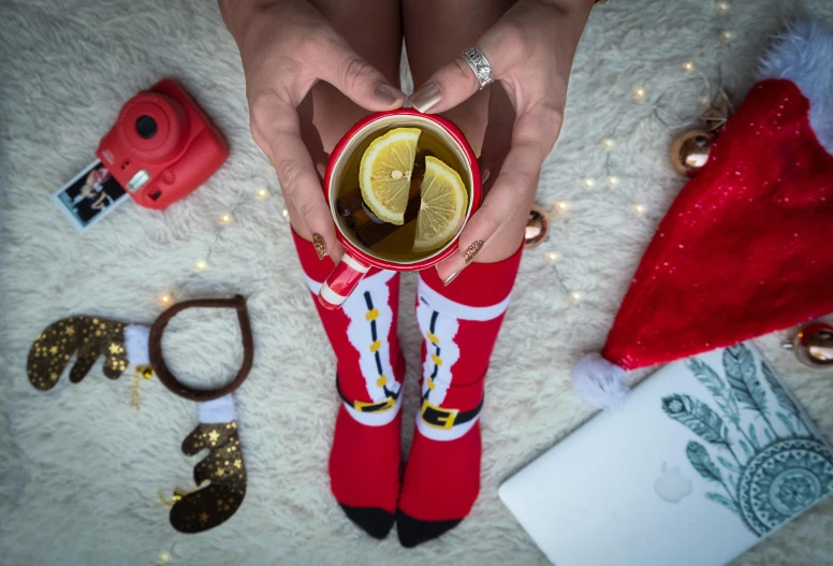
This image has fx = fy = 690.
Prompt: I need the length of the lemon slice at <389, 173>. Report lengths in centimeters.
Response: 5.6

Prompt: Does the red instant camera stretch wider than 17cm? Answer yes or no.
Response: No

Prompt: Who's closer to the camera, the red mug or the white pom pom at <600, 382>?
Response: red mug

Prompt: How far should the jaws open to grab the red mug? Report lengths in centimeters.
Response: 8.9

